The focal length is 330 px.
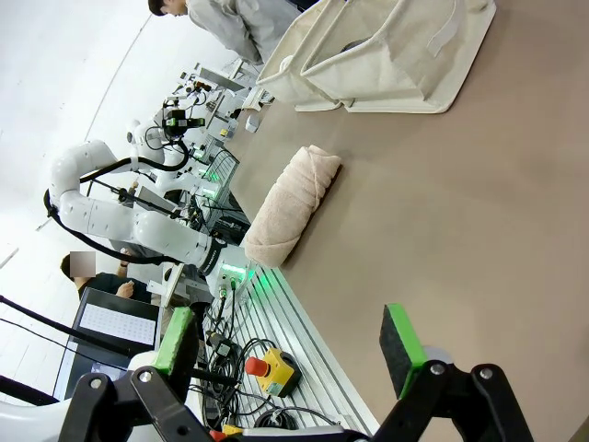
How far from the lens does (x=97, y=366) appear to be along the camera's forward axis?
0.92 meters

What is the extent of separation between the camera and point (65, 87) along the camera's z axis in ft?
12.96

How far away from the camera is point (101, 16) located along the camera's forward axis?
3.75 meters

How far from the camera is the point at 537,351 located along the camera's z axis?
0.19m

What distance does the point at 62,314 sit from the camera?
9.955 ft

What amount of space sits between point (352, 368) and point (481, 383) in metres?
0.28

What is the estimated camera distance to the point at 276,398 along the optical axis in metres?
0.67

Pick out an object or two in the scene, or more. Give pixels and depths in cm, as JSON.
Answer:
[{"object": "cream-pink towel roll", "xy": [290, 203], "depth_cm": 53.5}]

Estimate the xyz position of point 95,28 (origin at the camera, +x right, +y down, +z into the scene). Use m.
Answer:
(-3.062, -3.044, 3.788)

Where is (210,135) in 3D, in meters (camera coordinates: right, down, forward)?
(-1.007, -1.080, 3.757)

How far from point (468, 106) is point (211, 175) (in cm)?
242.0

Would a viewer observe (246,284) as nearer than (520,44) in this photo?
No

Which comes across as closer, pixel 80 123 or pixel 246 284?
pixel 246 284

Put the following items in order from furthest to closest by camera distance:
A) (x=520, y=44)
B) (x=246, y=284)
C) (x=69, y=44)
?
1. (x=69, y=44)
2. (x=246, y=284)
3. (x=520, y=44)

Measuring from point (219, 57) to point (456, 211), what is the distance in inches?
209.77

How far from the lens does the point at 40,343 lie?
2.65 meters

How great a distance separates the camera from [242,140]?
7.176ft

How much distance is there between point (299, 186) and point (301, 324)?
0.33 m
